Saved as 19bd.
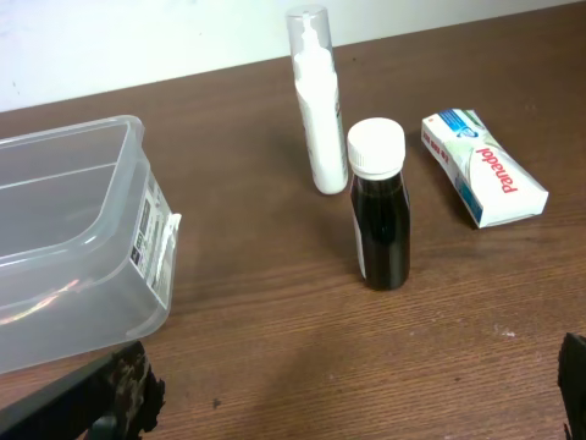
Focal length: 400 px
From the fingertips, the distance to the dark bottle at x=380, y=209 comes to 13.4 cm.
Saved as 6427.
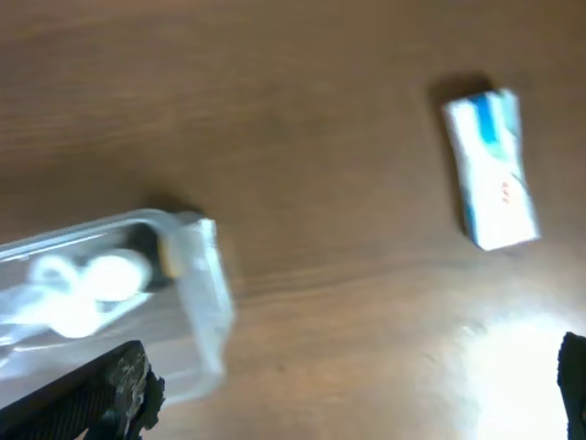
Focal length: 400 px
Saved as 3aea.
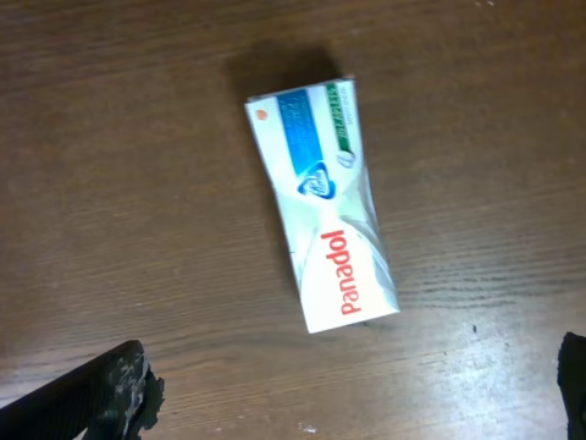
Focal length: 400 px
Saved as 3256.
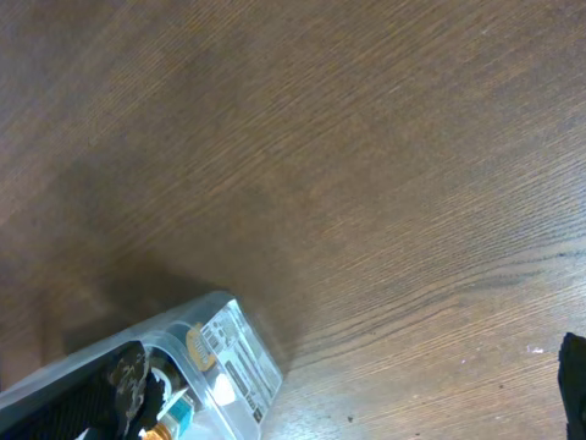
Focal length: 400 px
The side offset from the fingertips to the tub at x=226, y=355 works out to 8.8 cm left.
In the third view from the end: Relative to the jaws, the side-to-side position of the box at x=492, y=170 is 12.1 cm right.
